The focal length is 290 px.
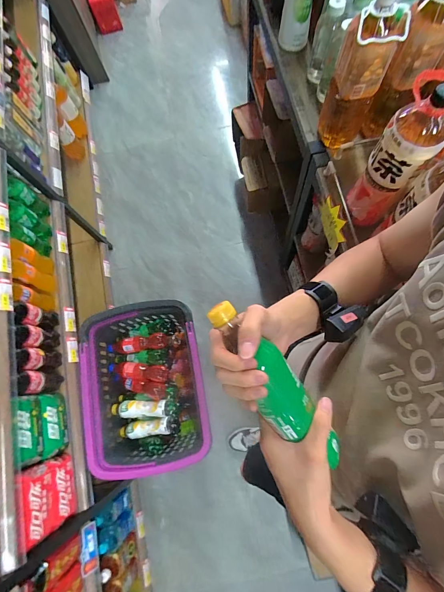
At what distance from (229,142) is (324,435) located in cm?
207.9

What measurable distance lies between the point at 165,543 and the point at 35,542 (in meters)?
0.777

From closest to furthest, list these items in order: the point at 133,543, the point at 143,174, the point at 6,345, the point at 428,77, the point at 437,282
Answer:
the point at 437,282, the point at 428,77, the point at 6,345, the point at 133,543, the point at 143,174

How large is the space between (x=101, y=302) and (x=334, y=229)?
122.2 cm

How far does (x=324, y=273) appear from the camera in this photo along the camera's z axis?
0.481 meters

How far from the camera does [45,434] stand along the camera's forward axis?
2.912 ft

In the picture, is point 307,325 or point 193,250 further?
point 193,250

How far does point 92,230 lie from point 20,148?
0.442m

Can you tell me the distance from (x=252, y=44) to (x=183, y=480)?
1948mm

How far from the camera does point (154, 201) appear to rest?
1.847 m

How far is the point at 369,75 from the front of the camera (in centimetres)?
61.4

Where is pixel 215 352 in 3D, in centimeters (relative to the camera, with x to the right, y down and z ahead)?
(-0.5, 6.3, 31.7)

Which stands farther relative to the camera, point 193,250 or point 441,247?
point 193,250

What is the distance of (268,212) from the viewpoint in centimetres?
158.9

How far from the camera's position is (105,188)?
179.5cm

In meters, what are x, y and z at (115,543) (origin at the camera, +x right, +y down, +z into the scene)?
(-0.406, 0.955, 1.101)

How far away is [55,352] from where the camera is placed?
105.2cm

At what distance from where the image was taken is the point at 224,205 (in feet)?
6.094

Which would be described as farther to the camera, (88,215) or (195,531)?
(88,215)

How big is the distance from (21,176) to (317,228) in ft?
3.575

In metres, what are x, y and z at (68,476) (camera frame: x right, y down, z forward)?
(-0.484, 0.573, 0.921)

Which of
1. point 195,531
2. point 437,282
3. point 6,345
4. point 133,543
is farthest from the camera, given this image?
point 195,531

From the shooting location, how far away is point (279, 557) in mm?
1284
